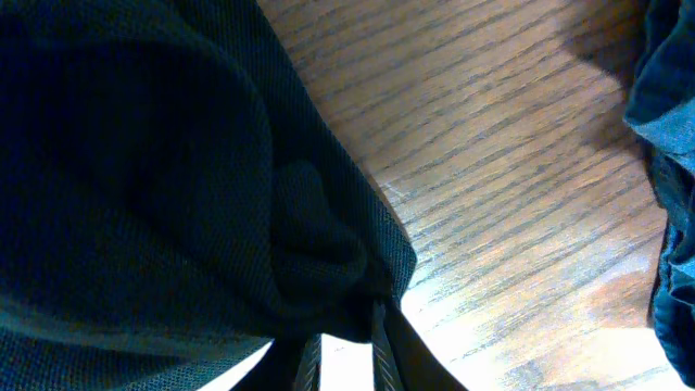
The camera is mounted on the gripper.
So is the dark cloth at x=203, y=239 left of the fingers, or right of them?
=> left
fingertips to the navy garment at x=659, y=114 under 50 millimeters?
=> no
